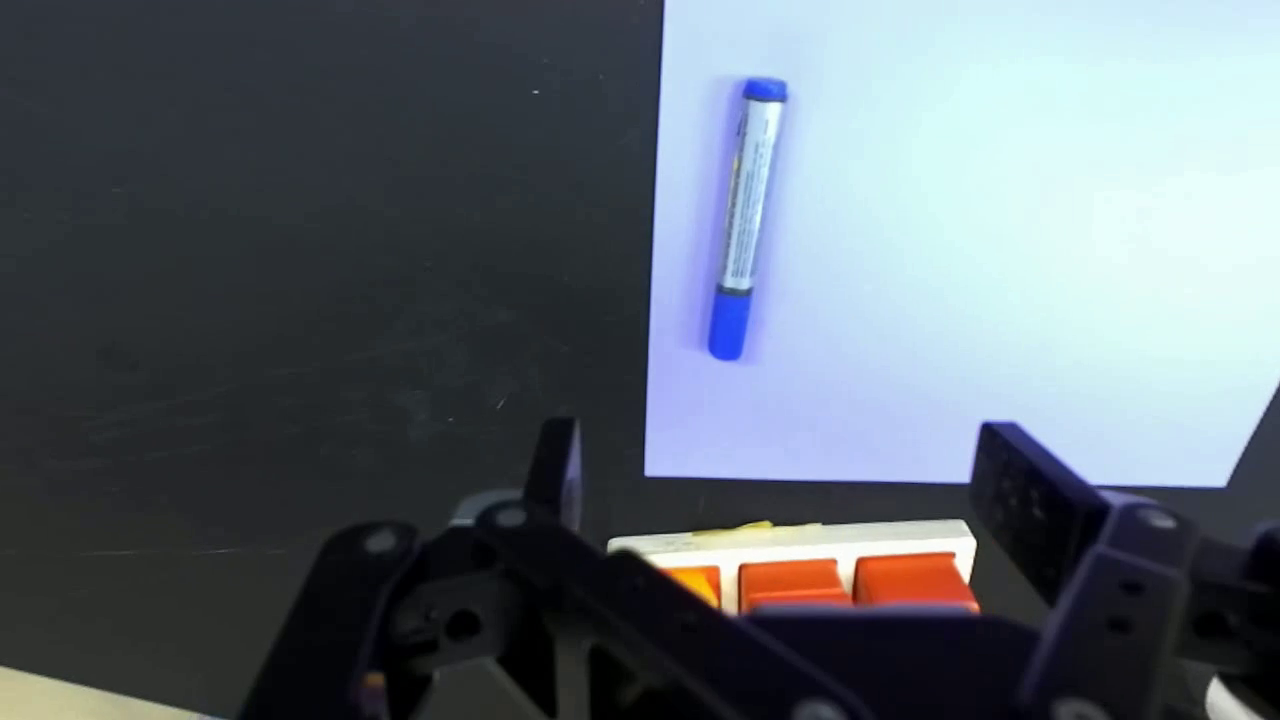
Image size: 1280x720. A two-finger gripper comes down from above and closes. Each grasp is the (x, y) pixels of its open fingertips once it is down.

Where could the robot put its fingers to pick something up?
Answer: [[697, 222], [782, 229]]

